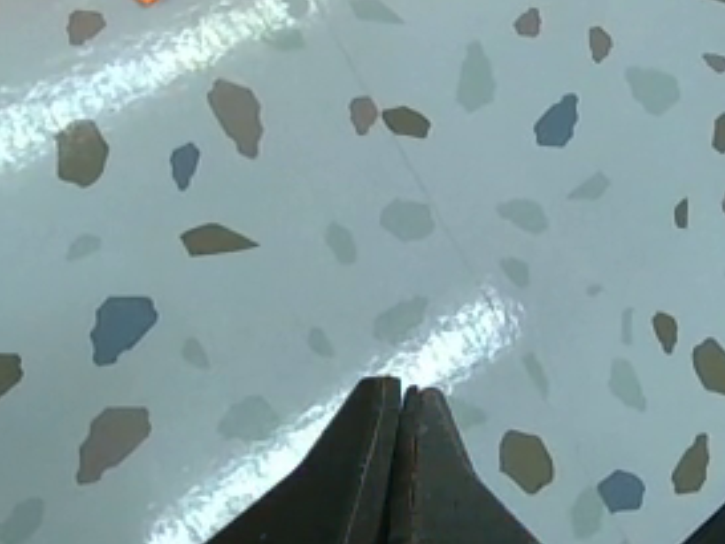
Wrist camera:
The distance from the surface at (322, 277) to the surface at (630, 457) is 10.5cm.
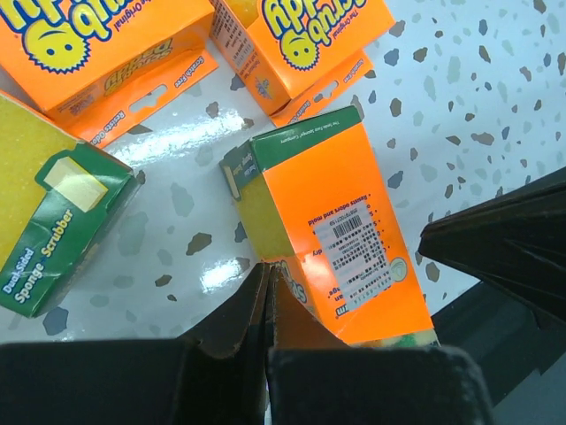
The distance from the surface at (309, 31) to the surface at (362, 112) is 8.4cm.
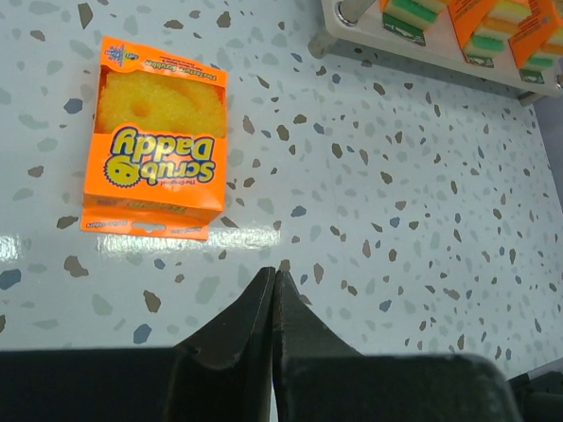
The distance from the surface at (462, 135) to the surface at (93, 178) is 51.2cm.
